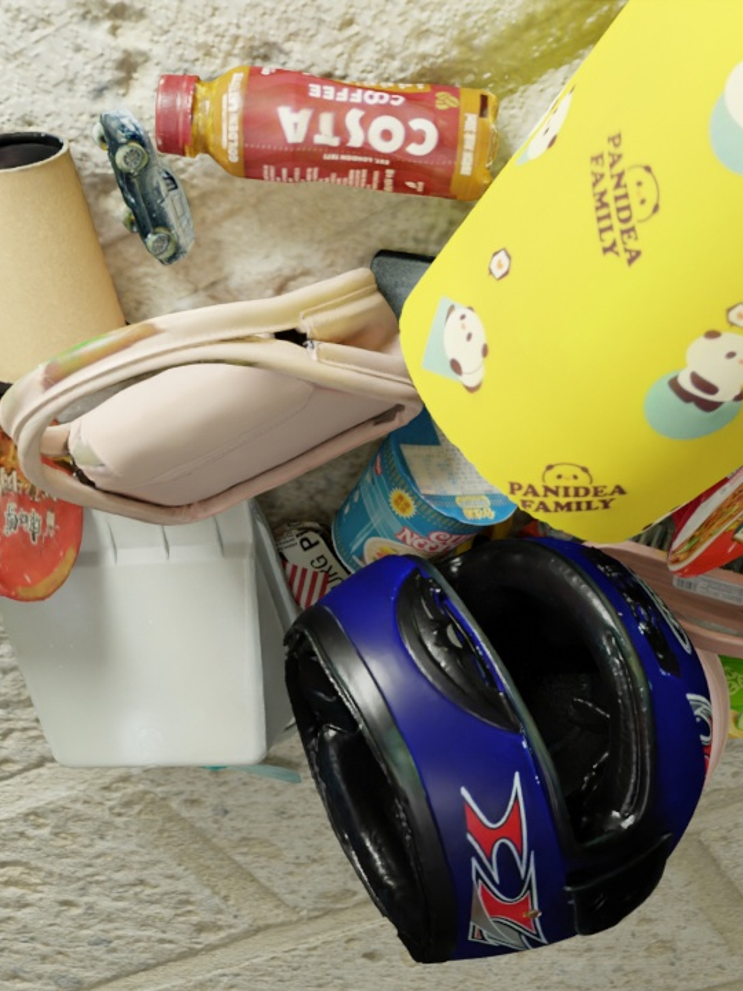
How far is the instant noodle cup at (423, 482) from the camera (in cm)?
83.2
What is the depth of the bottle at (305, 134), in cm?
66.2
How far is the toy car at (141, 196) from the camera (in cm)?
69.0
